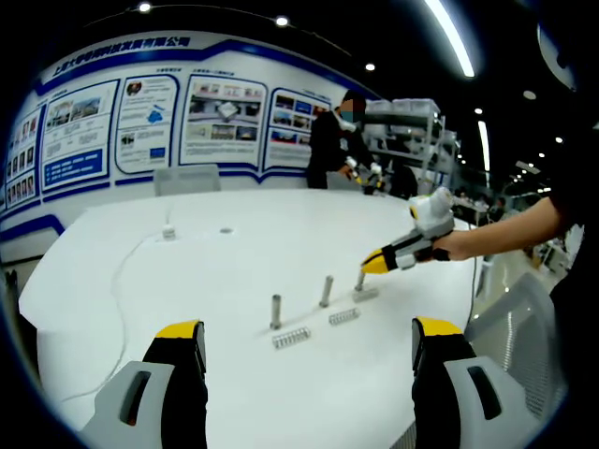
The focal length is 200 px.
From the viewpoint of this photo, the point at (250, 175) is 2.29 meters away.
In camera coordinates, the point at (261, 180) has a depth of 2.40 meters.
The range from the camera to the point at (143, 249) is 0.37 meters.
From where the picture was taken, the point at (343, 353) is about 0.23 meters away.
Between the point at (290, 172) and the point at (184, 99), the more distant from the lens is the point at (290, 172).
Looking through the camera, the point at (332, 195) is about 1.32 meters away.
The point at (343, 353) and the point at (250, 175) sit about 2.33 meters from each other.
